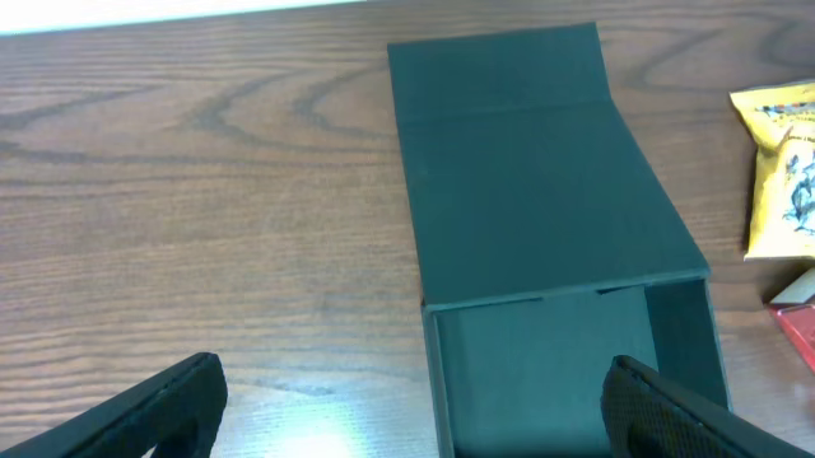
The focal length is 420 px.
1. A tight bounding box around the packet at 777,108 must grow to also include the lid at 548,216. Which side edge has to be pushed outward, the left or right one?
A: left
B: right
A
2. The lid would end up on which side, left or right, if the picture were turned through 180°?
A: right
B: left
B
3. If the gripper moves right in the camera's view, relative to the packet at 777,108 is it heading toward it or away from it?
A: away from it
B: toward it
B
